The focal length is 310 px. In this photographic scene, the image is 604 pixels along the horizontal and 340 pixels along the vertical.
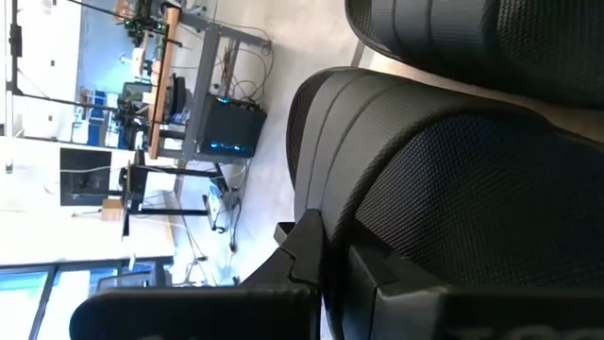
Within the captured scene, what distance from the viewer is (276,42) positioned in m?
2.810

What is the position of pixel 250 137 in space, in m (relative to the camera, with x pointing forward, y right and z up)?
(2.939, -0.516, 0.336)

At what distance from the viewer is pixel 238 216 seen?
3.223m

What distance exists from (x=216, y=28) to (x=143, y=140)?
1343mm

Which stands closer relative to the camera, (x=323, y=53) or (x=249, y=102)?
(x=323, y=53)

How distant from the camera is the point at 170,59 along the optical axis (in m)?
2.661

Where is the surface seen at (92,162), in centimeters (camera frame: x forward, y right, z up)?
(281.1, -196.3, 8.8)

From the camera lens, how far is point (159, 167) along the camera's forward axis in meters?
3.049

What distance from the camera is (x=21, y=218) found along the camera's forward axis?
4.052 m

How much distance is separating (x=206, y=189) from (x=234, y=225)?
759 millimetres

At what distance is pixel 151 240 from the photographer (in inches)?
181.06

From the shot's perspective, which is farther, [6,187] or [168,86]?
[6,187]

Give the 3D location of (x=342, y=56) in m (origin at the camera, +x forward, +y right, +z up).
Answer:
(1.974, 0.245, 0.752)

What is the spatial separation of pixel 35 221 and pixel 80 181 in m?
2.194

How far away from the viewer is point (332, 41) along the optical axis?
6.835 feet

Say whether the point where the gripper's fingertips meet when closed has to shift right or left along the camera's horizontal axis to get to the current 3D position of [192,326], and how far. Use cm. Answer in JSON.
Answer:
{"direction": "left", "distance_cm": 2.3}

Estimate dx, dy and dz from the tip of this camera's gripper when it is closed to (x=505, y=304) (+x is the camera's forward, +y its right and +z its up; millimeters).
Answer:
(-74, 14, 4)

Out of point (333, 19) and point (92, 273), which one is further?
point (92, 273)

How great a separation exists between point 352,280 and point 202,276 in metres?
4.126

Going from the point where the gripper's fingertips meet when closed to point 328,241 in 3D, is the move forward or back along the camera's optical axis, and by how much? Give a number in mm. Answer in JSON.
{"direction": "back", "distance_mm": 23}

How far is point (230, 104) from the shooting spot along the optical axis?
275.3 cm

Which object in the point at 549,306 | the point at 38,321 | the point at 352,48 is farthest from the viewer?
the point at 38,321

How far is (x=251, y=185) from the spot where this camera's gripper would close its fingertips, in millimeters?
2958

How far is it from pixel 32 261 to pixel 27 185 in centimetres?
101.4

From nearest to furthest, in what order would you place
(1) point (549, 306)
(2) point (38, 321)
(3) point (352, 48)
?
(1) point (549, 306) → (3) point (352, 48) → (2) point (38, 321)

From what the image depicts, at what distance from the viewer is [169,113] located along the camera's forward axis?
3048 millimetres

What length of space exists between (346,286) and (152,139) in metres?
3.155
